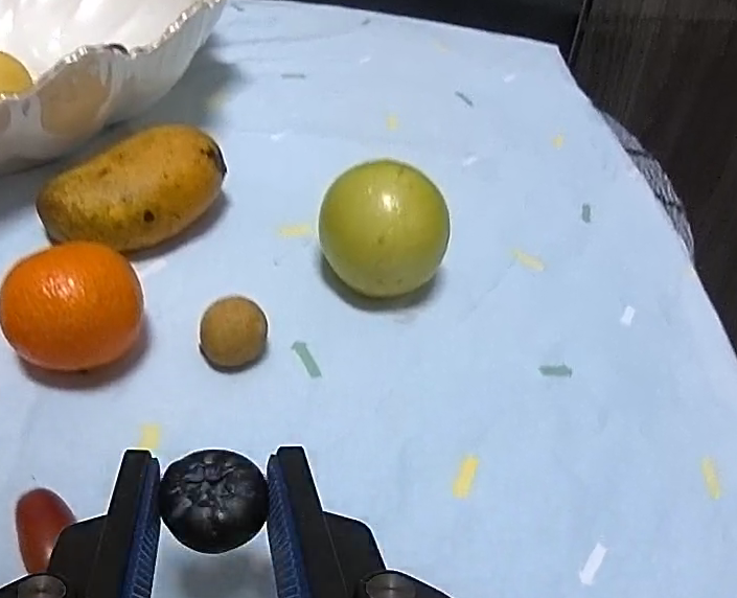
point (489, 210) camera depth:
29.2 cm.
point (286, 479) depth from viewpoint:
10.6 cm.
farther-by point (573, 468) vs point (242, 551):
3.8 cm.
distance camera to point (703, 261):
55.4 cm.
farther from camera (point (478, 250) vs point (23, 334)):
Point (478, 250).
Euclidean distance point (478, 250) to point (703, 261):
39.6 cm.
